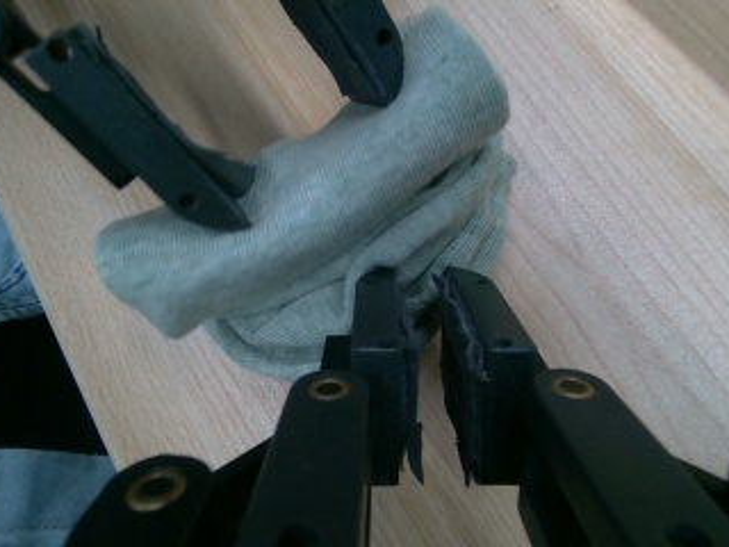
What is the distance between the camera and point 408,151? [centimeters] I'd estimate 9 cm.
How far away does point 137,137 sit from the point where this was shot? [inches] Estimated at 3 in.
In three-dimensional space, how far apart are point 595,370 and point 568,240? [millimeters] Around 31 mm, point to point.
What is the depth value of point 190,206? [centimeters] Its depth is about 9 cm.
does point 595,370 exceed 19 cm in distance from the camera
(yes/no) no
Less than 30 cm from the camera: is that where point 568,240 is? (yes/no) yes
